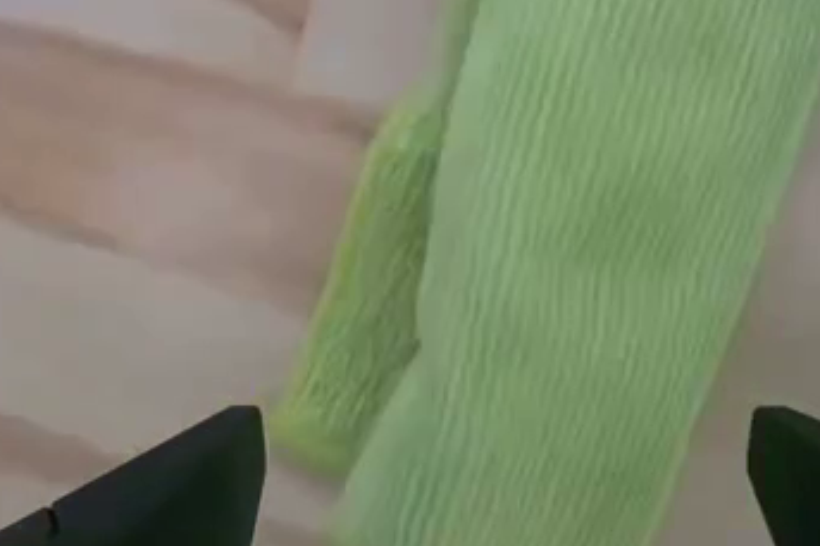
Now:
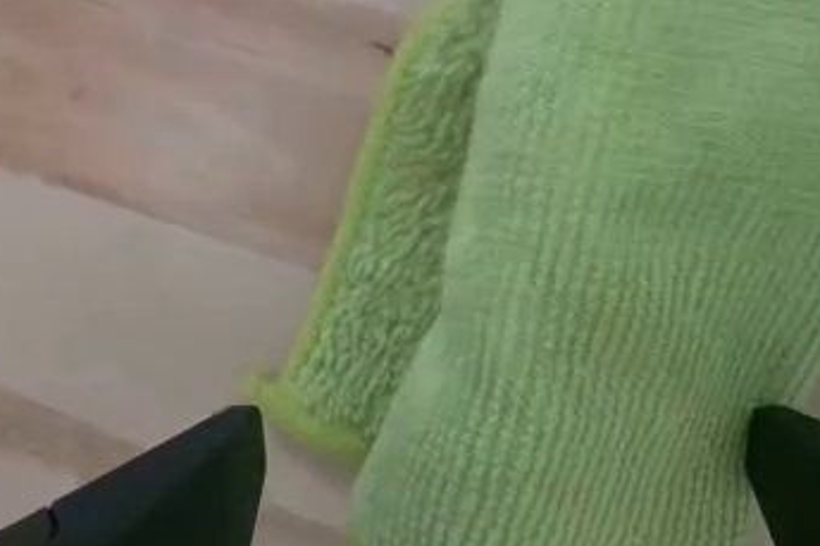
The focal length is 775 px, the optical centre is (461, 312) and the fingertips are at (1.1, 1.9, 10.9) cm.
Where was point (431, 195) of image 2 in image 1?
[403, 252]
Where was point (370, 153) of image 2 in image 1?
[355, 219]
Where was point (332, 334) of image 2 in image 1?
[324, 366]
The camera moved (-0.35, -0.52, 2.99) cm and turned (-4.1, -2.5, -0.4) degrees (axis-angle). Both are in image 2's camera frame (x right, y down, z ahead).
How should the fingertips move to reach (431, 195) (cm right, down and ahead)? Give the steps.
In image 1: (403, 252)
Lens distortion: small
Without the rotation = (403, 252) rotated by (4.1, 2.5, 0.4) degrees = (437, 196)
Disparity in x = 437 − 431 = 6 px, too small to triangulate
Depth ≈ 12.6 cm
Right of the camera = (x − centre x) × depth / focal length = (431 − 461) × 12.6 / 775 = -0.5 cm
Down from the camera = (y − centre y) × depth / focal length = (195 − 312) × 12.6 / 775 = -1.9 cm
Offset = (right, down, depth) − fingertips = (-0.5, -1.9, 12.6) − (1.1, 1.9, 10.9) = (-1.6, -3.8, 1.7) cm
Between the fingers? no
